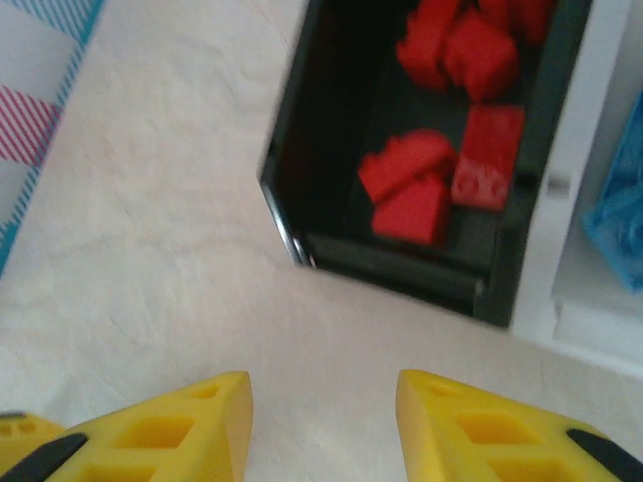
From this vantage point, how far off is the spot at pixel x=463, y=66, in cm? 20
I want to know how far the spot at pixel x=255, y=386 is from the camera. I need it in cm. 28
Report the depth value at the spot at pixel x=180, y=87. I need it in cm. 36
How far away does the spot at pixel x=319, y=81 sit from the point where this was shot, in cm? 20
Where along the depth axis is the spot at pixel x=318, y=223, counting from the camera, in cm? 23
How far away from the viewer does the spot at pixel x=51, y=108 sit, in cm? 51
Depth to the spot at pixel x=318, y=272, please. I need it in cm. 26
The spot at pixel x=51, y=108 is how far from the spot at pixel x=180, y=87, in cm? 27
